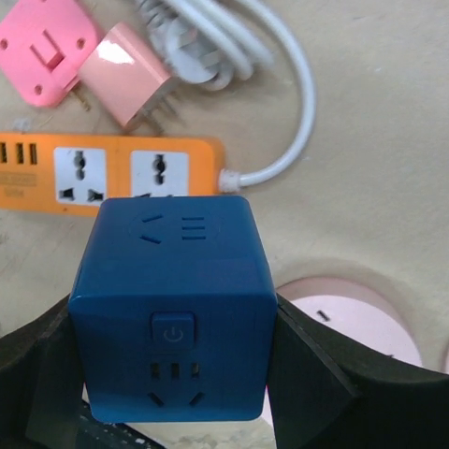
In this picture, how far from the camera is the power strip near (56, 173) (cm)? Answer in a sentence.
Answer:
I'd estimate 24.5 centimeters.
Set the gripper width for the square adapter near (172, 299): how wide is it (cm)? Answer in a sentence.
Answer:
My estimate is 5.8 centimeters.
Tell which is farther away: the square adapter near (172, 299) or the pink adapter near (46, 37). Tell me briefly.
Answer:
The pink adapter, by depth.
